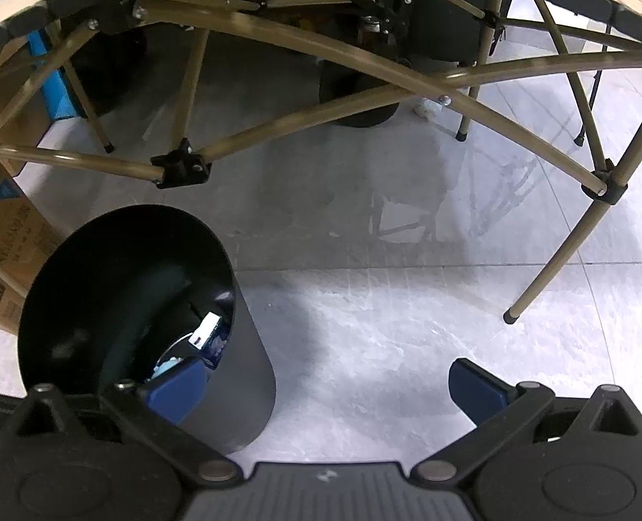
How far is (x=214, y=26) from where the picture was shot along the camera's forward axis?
17.5 centimetres

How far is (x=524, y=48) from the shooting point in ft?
3.426

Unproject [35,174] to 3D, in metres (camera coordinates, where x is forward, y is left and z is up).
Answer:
(0.775, 0.773, 0.239)

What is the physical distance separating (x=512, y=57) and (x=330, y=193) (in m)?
0.882

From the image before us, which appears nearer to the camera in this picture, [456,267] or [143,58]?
[456,267]

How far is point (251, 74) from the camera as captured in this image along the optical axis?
3.020ft

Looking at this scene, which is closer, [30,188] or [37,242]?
[37,242]

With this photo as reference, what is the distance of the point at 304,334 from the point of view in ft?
1.776

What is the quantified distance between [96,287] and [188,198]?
37.2 centimetres

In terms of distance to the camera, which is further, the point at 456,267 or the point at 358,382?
the point at 456,267

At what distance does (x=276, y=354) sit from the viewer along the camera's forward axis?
52.5 centimetres

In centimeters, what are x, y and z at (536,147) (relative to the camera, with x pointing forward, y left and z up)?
(24.4, -16.5, 8.9)

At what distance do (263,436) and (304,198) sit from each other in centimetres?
41.3

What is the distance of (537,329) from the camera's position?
0.528 meters

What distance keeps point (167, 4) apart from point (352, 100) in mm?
138

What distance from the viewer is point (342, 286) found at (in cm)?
58.1

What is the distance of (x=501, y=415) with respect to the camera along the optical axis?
0.071 metres

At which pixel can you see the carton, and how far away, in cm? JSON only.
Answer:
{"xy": [208, 335], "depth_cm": 45.8}
